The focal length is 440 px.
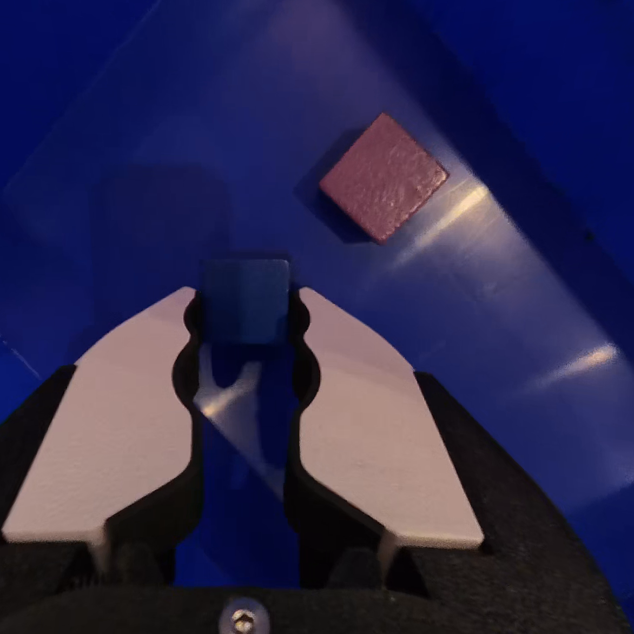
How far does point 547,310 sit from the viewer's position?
15.4cm

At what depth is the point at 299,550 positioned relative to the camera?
17.7 centimetres

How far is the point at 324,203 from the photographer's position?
0.481ft

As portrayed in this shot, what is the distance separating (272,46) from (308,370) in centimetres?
10.3

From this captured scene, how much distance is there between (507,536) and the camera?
0.068m

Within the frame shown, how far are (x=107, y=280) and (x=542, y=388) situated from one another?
0.515 feet

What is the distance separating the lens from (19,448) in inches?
2.64

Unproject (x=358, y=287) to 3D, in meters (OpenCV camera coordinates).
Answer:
(0.012, -0.010, 0.153)

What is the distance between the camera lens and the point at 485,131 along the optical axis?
5.59 inches

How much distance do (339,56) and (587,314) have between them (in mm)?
113

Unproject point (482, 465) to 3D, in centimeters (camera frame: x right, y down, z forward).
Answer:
(2.7, 2.5, 7.9)

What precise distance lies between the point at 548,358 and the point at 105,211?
160 millimetres

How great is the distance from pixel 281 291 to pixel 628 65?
87mm

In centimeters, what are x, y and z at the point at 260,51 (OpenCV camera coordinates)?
(-1.9, -8.3, 13.6)

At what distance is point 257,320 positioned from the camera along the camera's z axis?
0.126 metres

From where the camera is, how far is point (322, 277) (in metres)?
0.152

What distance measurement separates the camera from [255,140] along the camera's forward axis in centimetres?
14.2
